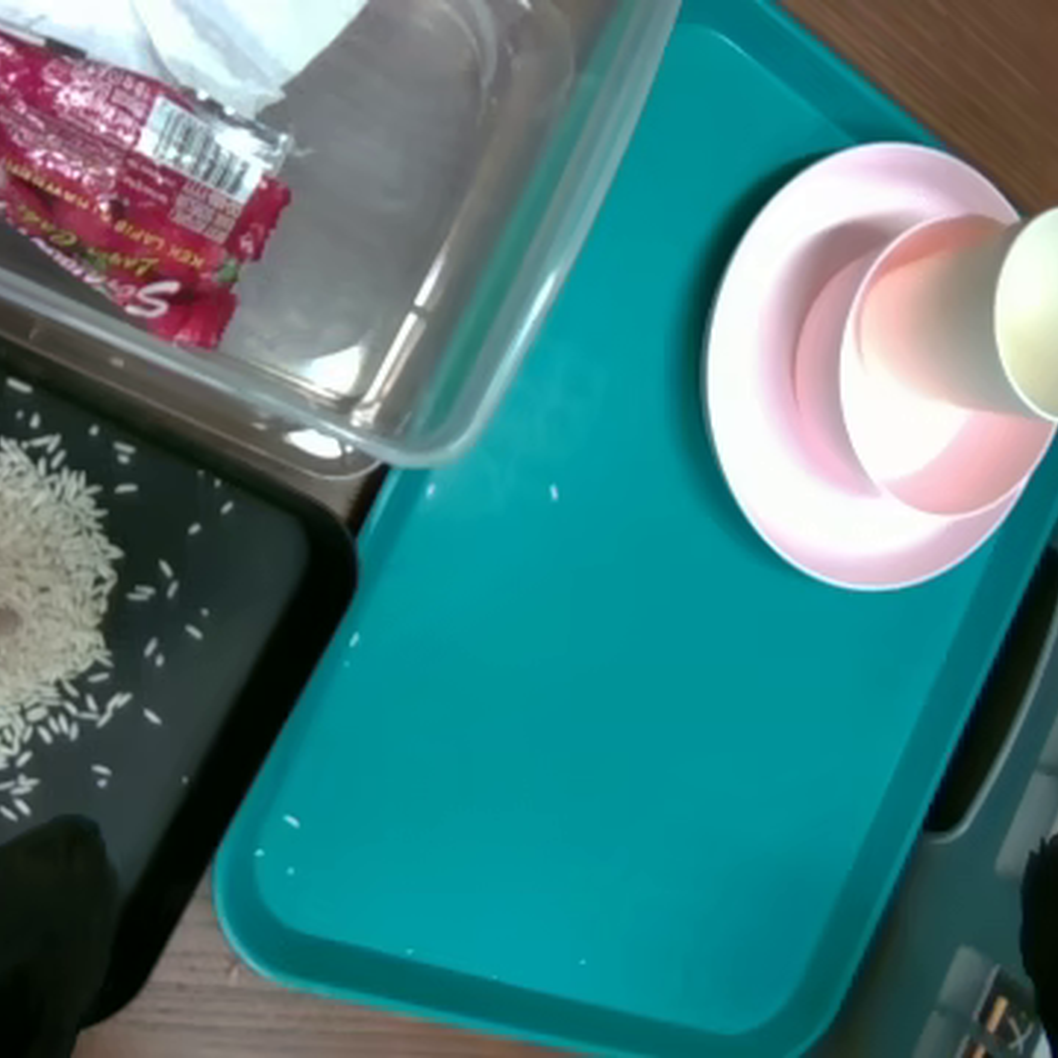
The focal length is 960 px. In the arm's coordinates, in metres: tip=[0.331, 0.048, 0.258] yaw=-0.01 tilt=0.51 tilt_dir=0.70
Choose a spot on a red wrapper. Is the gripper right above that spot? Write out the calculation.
Red wrapper: at (130, 177)
Going straight down, the gripper lands at: (276, 534)
Error right in the picture: about -0.041 m
Error up in the picture: about 0.107 m
Picture right, in the arm's axes = (cos(yaw), sin(yaw)) = (cos(-0.01), sin(-0.01)) = (1.000, -0.010)
Picture up, in the arm's axes = (-sin(yaw), cos(yaw)) = (0.010, 1.000)
Move = error right * picture right + error up * picture up = -0.041 * (1.000, -0.010) + 0.107 * (0.010, 1.000) = (-0.040, 0.107) m
Goal = tip + move = (0.331, 0.048) + (-0.040, 0.107) = (0.291, 0.155) m
Distance to move = sqrt((-0.040)^2 + 0.107^2) = 0.114 m
Lined up (within 0.02 m)? 0.114 >= 0.02, so no
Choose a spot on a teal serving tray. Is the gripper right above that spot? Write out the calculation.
Teal serving tray: at (580, 821)
Going straight down, the gripper lands at: (276, 534)
Error right in the picture: about 0.119 m
Error up in the picture: about -0.126 m
Picture right, in the arm's axes = (cos(yaw), sin(yaw)) = (cos(-0.01), sin(-0.01)) = (1.000, -0.010)
Picture up, in the arm's axes = (-sin(yaw), cos(yaw)) = (0.010, 1.000)
Move = error right * picture right + error up * picture up = 0.119 * (1.000, -0.010) + (-0.126) * (0.010, 1.000) = (0.118, -0.127) m
Goal = tip + move = (0.331, 0.048) + (0.118, -0.127) = (0.449, -0.079) m
Distance to move = sqrt(0.118^2 + (-0.127)^2) = 0.173 m
Lined up (within 0.02 m)? 0.173 >= 0.02, so no
